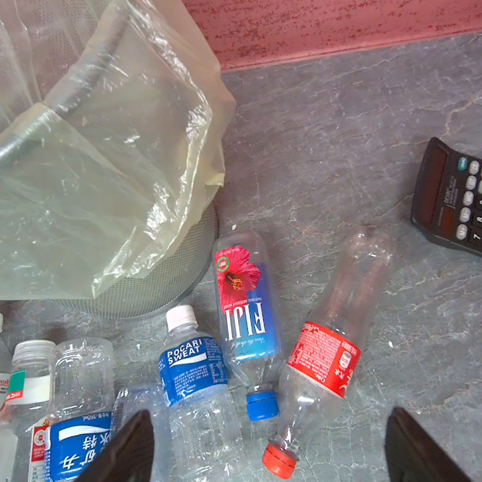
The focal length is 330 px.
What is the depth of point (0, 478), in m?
0.312
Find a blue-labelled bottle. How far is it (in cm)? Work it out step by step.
Pixel: (246, 300)
Opposite edges: (219, 329), (276, 323)
Size in pixels = √((276 - 219)² + (329 - 323)²) = 57 px
True size ≈ 5.8 cm
Depth = focal length × true size / size in pixels = 330 × 5.8 / 57 = 33.6 cm
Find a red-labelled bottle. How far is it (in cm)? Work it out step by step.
Pixel: (317, 372)
Opposite edges: (297, 341), (357, 363)
Size in pixels = √((357 - 297)² + (363 - 341)²) = 64 px
True size ≈ 6.0 cm
Depth = focal length × true size / size in pixels = 330 × 6.0 / 64 = 30.9 cm
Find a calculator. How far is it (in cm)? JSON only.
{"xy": [475, 199], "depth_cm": 38.5}
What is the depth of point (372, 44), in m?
0.544
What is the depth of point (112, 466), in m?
0.073
